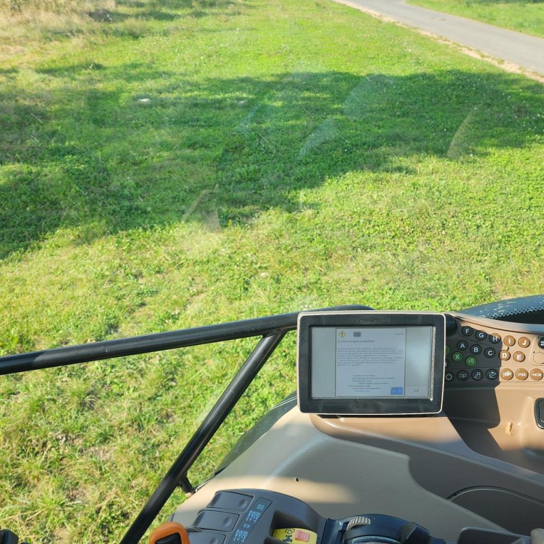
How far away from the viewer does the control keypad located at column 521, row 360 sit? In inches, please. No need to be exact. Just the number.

57

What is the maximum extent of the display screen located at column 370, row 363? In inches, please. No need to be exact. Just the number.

9

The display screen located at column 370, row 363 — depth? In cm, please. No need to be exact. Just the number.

138

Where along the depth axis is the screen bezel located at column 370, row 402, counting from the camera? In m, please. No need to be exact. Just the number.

1.40

